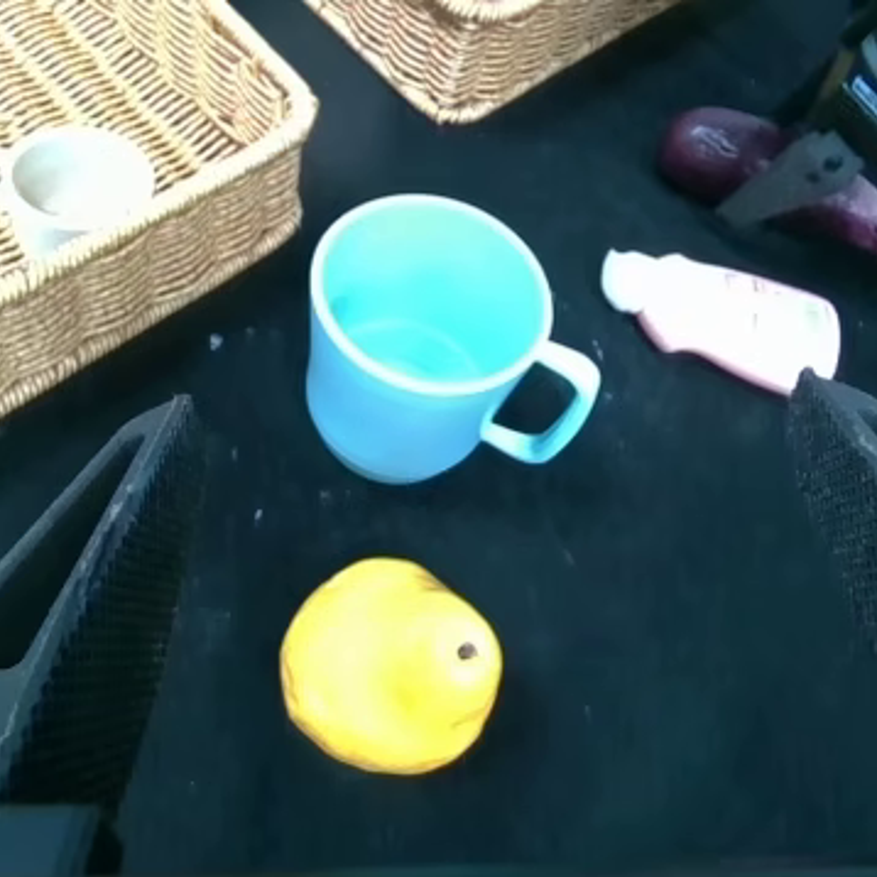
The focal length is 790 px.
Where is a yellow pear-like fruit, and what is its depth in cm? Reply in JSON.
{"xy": [390, 665], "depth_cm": 23.3}
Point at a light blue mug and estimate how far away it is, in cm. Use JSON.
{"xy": [427, 334], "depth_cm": 33.3}
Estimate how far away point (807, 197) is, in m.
0.380
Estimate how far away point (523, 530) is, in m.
0.332
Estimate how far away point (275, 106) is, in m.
0.333
